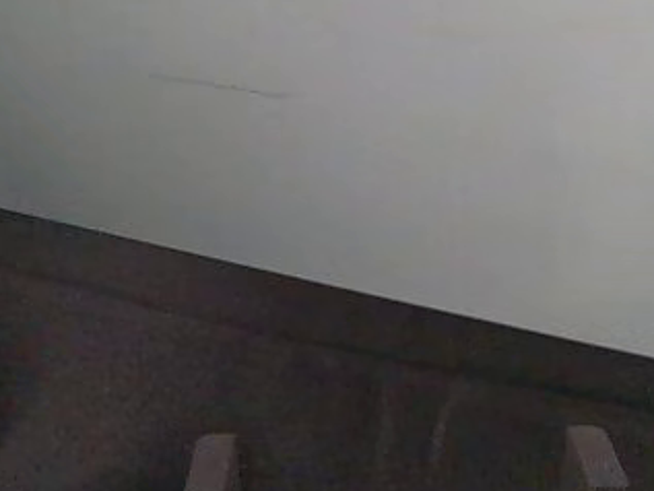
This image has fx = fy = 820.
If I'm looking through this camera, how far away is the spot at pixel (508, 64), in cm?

Estimated at 60.0 cm.

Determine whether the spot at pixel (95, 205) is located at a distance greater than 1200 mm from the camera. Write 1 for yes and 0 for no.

0

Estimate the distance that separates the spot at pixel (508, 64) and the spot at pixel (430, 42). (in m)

Straight line: 0.062 m.

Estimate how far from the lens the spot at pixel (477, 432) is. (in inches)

About 12.2 in from the camera.

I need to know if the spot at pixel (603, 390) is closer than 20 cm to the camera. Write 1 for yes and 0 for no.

0

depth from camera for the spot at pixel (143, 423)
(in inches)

That's 11.9 in.

